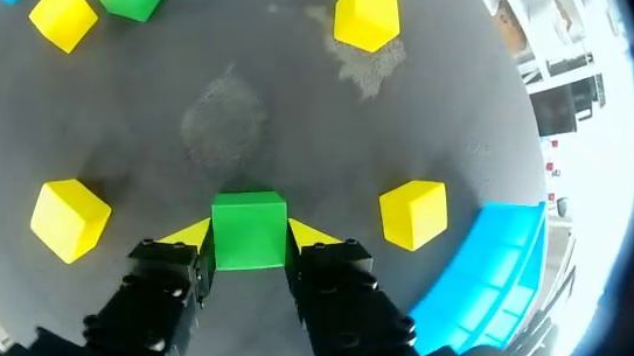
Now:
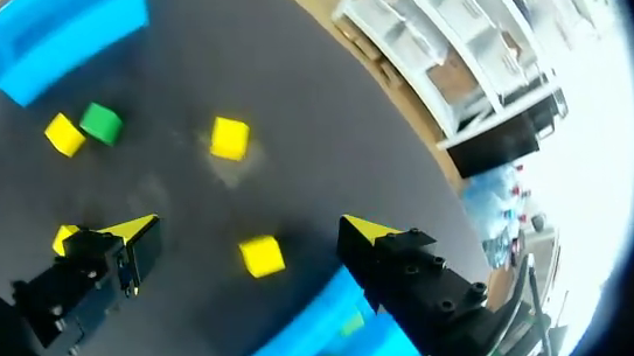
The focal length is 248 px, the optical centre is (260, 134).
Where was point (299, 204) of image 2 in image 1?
[450, 134]
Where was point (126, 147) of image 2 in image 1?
[176, 24]
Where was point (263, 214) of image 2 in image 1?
[414, 145]
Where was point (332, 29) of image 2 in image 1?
out of view
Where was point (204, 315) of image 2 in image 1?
hidden
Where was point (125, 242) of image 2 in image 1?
on the gripper
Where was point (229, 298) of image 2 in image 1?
hidden
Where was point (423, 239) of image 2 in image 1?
on the gripper
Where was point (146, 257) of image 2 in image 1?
on the gripper
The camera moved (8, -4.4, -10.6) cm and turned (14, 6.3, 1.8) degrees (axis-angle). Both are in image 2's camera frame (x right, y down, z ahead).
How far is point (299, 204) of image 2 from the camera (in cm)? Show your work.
Same point in image 1: (450, 134)
Lens distortion: too large to triangulate
Estimated depth ≈ 25.7 cm
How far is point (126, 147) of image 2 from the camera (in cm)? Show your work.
Same point in image 1: (176, 24)
Lens distortion: too large to triangulate
Estimated depth ≈ 23.8 cm
